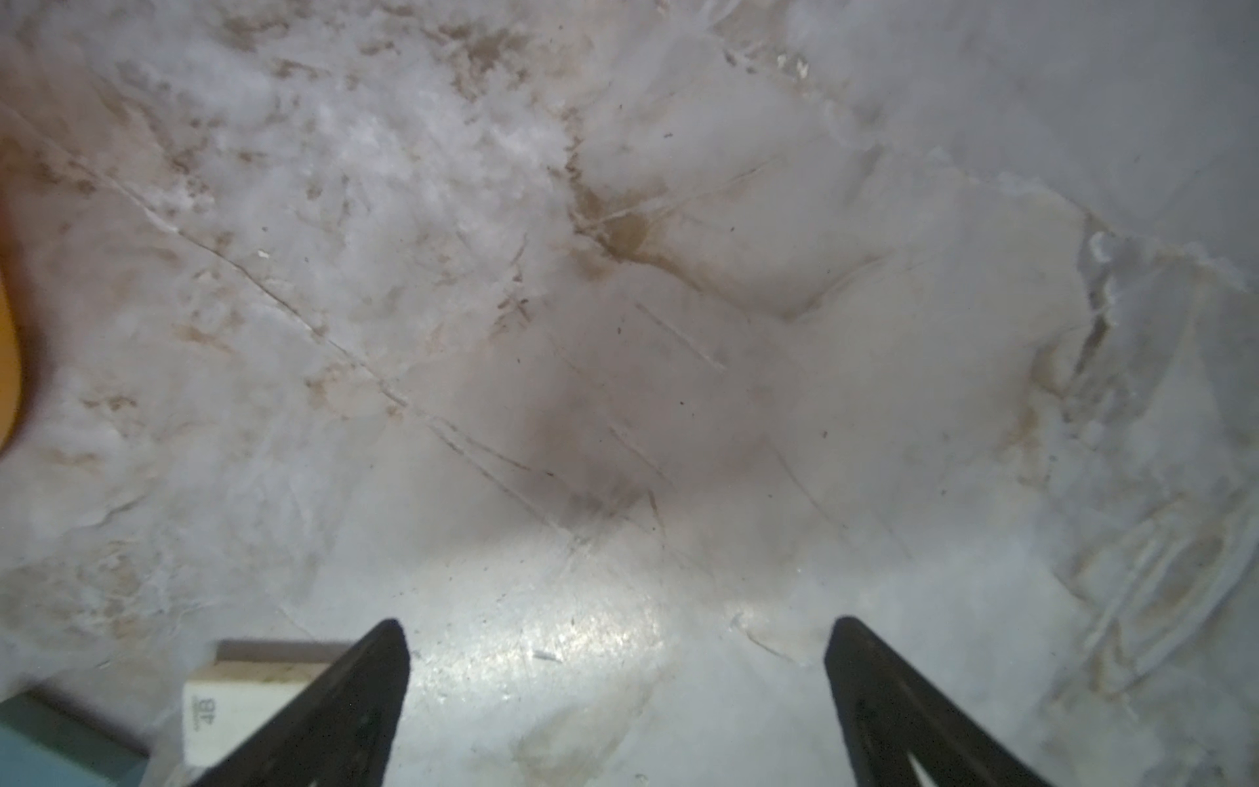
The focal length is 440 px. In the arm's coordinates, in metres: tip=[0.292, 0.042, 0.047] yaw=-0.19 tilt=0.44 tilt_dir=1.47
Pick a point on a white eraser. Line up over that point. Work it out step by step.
White eraser: pixel (252, 694)
Where the gripper would land: (628, 573)
Error right in the image ~ -0.105 m
Error up in the image ~ -0.031 m
Image right, in the arm's axes = (cos(yaw), sin(yaw)) = (cos(-0.19), sin(-0.19)) = (0.982, -0.189)
Image up, in the arm's axes = (-sin(yaw), cos(yaw)) = (0.189, 0.982)
Move = error right * image right + error up * image up = -0.105 * (0.982, -0.189) + (-0.031) * (0.189, 0.982) = (-0.109, -0.011) m
Goal = tip + move = (0.292, 0.042) + (-0.109, -0.011) = (0.183, 0.031) m
Distance to move = sqrt((-0.109)**2 + (-0.011)**2) = 0.110 m
Lined up before the move (within 0.02 m)? 0.110 >= 0.02, so no
